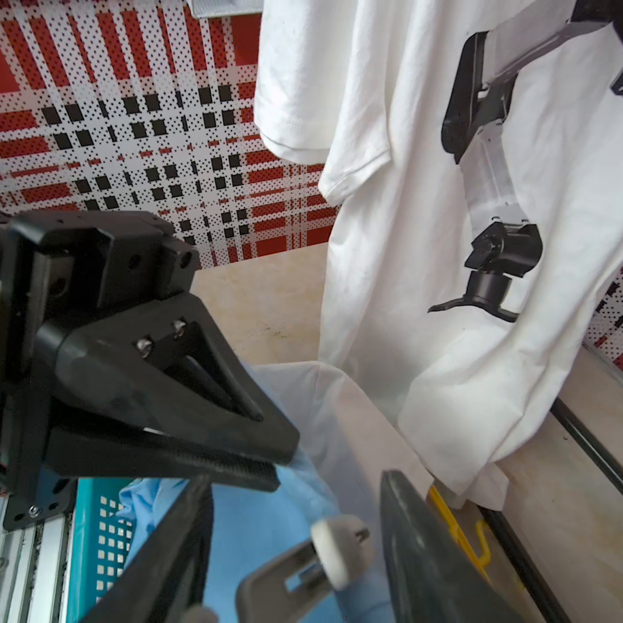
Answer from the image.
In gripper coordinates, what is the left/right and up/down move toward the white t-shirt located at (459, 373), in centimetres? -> right 19.1, down 15.6
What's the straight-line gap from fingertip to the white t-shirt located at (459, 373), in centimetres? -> 36.4
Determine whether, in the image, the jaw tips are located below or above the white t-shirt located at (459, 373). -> below
